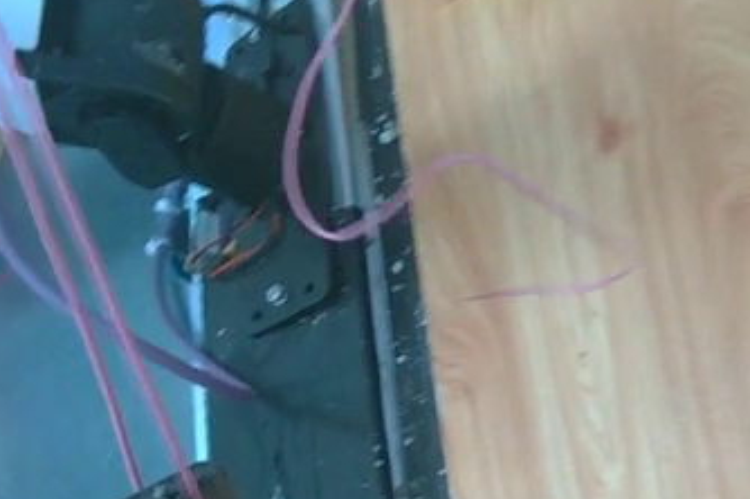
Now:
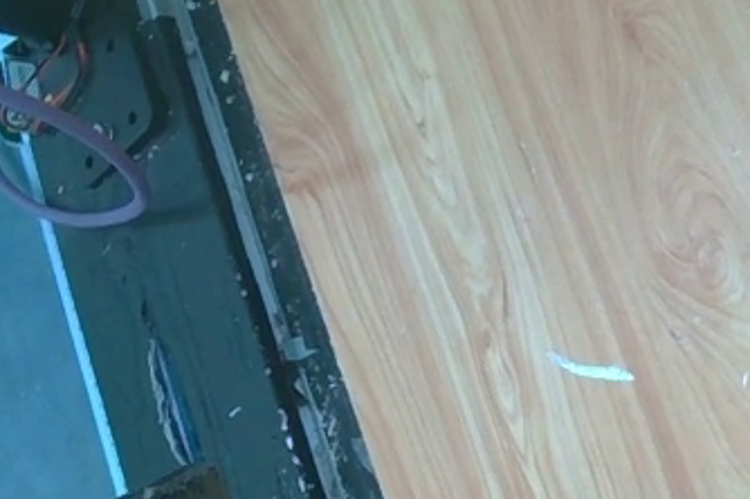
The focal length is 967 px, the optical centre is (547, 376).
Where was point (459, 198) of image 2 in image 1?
[606, 427]
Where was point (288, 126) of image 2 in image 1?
[455, 327]
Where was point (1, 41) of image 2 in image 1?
[195, 192]
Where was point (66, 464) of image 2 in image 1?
out of view
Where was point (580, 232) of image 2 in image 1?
[716, 482]
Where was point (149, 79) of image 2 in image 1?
[333, 258]
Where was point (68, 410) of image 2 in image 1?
out of view
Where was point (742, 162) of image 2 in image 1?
out of view
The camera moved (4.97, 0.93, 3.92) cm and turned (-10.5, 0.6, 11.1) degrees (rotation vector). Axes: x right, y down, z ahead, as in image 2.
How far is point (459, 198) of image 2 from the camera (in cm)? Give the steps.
Match in image 1: (606, 427)
Lens distortion: small
Corrected for the turn = (606, 427) rotated by (10.5, -0.6, -11.1) degrees = (588, 239)
Parallax in x = 588 − 459 = 129 px
Pixels from centre = 588 − 547 = 41 px
Depth = (focal length × move right − pixels from centre × move ahead) / parallax = (967 × 4.97 − 41 × 3.92) / 129 = (4805.99 − 160.72) / 129 = 4645.27 / 129 = 36.0 cm
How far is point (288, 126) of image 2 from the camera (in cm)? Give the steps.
Match in image 1: (455, 327)
Lens distortion: small
Corrected for the turn = (455, 327) rotated by (10.5, -0.6, -11.1) degrees = (417, 167)
Parallax in x = 417 − 288 = 129 px
Pixels from centre = 417 − 547 = -130 px
Depth = (focal length × move right − pixels from centre × move ahead) / parallax = (967 × 4.97 − (-130) × 3.92) / 129 = (4805.99 − (-509.6)) / 129 = 5315.59 / 129 = 41.2 cm
